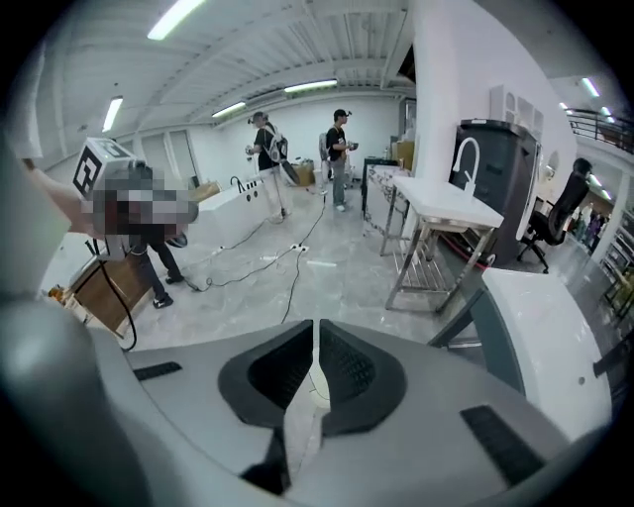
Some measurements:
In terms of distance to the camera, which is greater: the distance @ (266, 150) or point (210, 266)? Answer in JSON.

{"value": "distance @ (266, 150)"}

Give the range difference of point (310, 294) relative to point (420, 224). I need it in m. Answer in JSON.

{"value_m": 0.59}

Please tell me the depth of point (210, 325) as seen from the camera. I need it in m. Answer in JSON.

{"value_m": 0.97}

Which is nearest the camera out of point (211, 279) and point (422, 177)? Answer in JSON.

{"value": "point (422, 177)"}

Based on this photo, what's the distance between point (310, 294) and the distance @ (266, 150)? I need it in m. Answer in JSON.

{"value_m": 1.96}

